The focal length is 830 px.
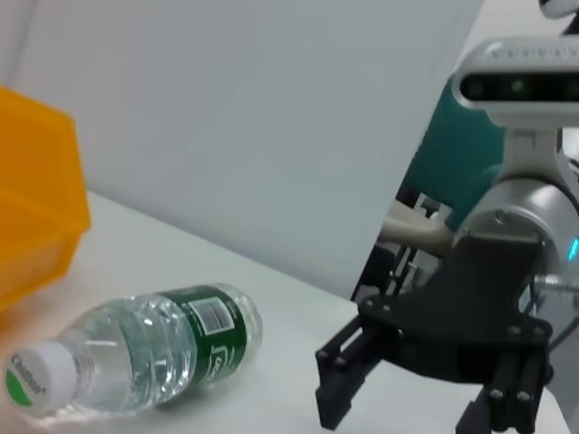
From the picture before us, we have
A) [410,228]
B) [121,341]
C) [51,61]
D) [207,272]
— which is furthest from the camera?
[410,228]

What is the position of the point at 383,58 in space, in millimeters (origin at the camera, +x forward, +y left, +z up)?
(795, -88, 149)

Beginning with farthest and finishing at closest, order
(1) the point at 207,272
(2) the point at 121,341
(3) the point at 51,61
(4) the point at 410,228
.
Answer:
1. (4) the point at 410,228
2. (3) the point at 51,61
3. (1) the point at 207,272
4. (2) the point at 121,341

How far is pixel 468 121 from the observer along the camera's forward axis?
5.861ft

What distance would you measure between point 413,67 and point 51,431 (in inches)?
20.38

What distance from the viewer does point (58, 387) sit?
0.373 m

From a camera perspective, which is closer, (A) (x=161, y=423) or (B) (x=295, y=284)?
(A) (x=161, y=423)

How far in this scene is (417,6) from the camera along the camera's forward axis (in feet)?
2.572

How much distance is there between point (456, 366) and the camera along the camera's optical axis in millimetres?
415

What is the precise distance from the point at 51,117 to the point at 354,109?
0.363m

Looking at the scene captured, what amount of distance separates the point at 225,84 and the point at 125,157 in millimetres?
127

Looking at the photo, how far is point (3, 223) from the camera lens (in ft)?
1.711

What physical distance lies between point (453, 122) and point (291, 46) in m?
1.057

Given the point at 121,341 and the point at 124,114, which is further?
the point at 124,114

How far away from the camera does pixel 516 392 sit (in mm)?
382

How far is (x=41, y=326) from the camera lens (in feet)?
1.663

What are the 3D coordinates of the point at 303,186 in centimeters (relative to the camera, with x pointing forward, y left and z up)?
(82.5, -1.4, 3.1)

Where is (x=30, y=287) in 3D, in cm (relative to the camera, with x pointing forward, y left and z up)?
(47.7, 15.0, -4.1)

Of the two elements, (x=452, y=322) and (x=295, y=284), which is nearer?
(x=452, y=322)

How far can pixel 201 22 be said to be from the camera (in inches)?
31.72

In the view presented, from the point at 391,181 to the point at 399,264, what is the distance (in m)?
1.519

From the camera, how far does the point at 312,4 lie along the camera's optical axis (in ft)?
2.598

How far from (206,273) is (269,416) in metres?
0.236
